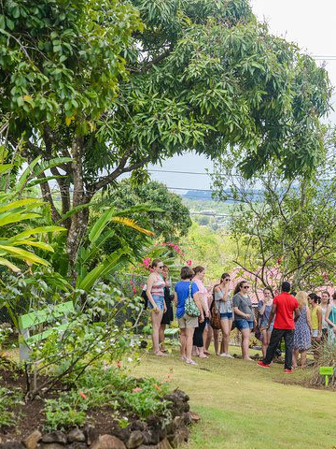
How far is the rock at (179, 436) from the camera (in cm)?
689.8
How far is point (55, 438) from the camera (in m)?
5.67
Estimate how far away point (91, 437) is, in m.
5.86
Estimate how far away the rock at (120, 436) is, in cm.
606.2
